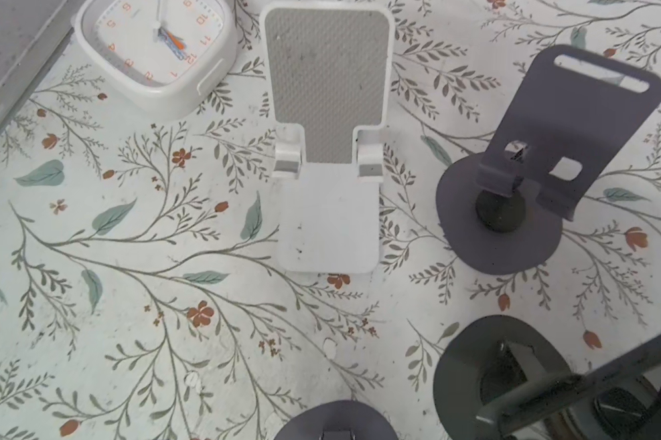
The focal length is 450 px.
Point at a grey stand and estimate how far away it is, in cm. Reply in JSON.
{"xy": [591, 116], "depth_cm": 21.4}
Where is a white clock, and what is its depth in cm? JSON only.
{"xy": [153, 26], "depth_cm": 30.9}
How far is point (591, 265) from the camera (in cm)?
29.1
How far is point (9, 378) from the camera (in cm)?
27.2
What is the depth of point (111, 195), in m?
0.309
